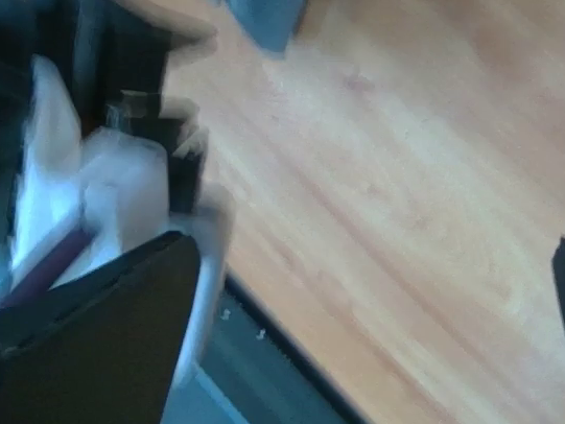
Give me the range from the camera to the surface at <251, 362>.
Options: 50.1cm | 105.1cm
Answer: 50.1cm
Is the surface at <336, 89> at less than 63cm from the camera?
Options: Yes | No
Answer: Yes
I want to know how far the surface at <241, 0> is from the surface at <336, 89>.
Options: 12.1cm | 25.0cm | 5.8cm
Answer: 5.8cm
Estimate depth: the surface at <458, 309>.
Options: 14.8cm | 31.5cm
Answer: 31.5cm
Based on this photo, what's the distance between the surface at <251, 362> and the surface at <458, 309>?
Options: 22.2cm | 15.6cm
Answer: 22.2cm
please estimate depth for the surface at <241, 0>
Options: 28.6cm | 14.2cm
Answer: 28.6cm
